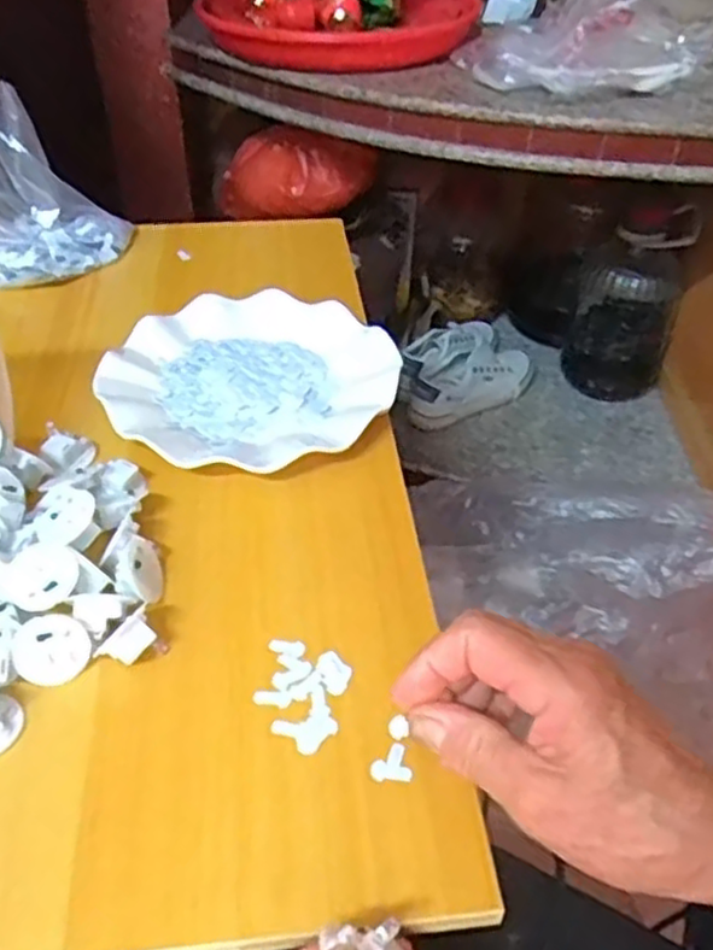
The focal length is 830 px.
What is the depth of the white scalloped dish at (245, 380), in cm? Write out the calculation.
Edges: (91, 382), (399, 380)
Physical size ~ 20.0 cm
Apparent size = sqrt((399 - 91)**2 + (382 - 380)**2) = 308 px
Distance = focal length * physical size / apparent size = 830 * 20.0 / 308 = 53.9 cm
